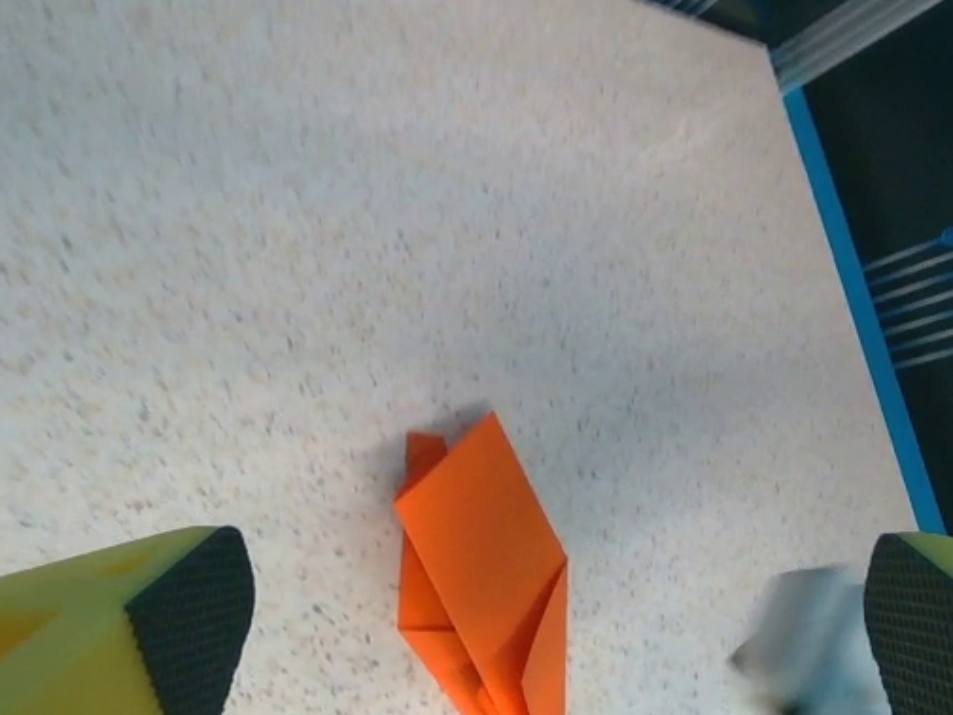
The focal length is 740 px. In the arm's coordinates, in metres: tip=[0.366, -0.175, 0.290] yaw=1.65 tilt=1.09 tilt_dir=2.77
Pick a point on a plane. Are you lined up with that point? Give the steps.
Plane: at (486, 572)
Spot straight below the gripper: (112, 617)
Gap right in the picture ≈ 0.163 m
Gap up in the picture ≈ 0.026 m
Picture right, in the arm's axes = (cos(yaw), sin(yaw)) = (cos(1.65), sin(1.65)) = (-0.079, 0.997)
Picture up, in the arm's axes = (-sin(yaw), cos(yaw)) = (-0.997, -0.079)
Move = gap right × picture right + gap up × picture up = 0.163 × (-0.079, 0.997) + 0.026 × (-0.997, -0.079) = (-0.039, 0.160) m
New position = tip + move = (0.366, -0.175) + (-0.039, 0.160) = (0.327, -0.015) m
Distance to move = √((-0.039)² + 0.160²) = 0.165 m
Lined up (within 0.02 m)? 0.165 ≥ 0.02, so no
